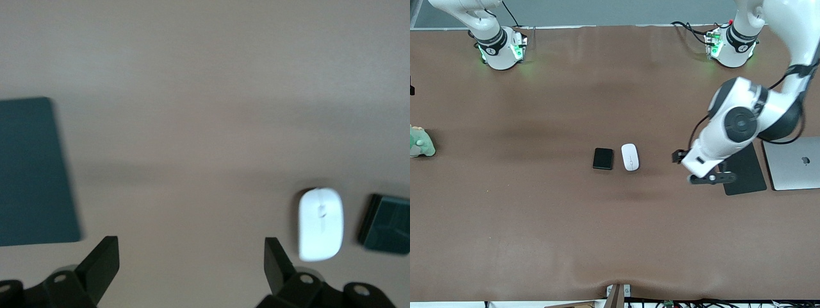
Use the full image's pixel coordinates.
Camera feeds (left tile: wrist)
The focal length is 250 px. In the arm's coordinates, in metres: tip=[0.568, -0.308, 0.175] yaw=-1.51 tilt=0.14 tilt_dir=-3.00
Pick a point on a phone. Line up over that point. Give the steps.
Phone: pixel (384, 225)
Spot straight below the gripper: (197, 172)
Error right in the picture ≈ 0.262 m
Error up in the picture ≈ -0.081 m
Picture right, in the arm's axes = (cos(yaw), sin(yaw)) = (cos(-1.51), sin(-1.51)) = (0.061, -0.998)
Picture up, in the arm's axes = (-sin(yaw), cos(yaw)) = (0.998, 0.061)
Move = error right * picture right + error up * picture up = 0.262 * (0.061, -0.998) + (-0.081) * (0.998, 0.061) = (-0.065, -0.266) m
Goal = tip + move = (0.568, -0.308) + (-0.065, -0.266) = (0.503, -0.574) m
Length of the move = sqrt((-0.065)^2 + (-0.266)^2) = 0.274 m
Lined up already (within 0.02 m)? 0.274 >= 0.02, so no
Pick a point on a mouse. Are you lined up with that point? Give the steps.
Mouse: pixel (320, 223)
Spot straight below the gripper: (197, 172)
Error right in the picture ≈ 0.163 m
Error up in the picture ≈ -0.068 m
Picture right, in the arm's axes = (cos(yaw), sin(yaw)) = (cos(-1.51), sin(-1.51)) = (0.061, -0.998)
Picture up, in the arm's axes = (-sin(yaw), cos(yaw)) = (0.998, 0.061)
Move = error right * picture right + error up * picture up = 0.163 * (0.061, -0.998) + (-0.068) * (0.998, 0.061) = (-0.058, -0.167) m
Goal = tip + move = (0.568, -0.308) + (-0.058, -0.167) = (0.510, -0.475) m
Length of the move = sqrt((-0.058)^2 + (-0.167)^2) = 0.177 m
Lined up (within 0.02 m)? 0.177 >= 0.02, so no
